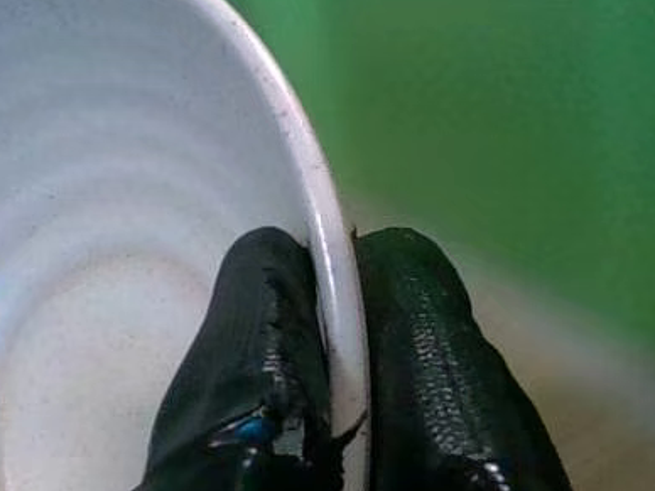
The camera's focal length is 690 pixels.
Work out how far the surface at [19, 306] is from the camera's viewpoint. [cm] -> 14.9 centimeters
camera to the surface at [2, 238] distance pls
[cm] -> 15.0 centimeters
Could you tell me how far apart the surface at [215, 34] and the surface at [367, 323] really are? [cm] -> 4.9 centimeters
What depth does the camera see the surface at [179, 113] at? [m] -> 0.124 meters
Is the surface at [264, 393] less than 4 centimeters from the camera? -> nope
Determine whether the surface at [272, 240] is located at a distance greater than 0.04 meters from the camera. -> yep
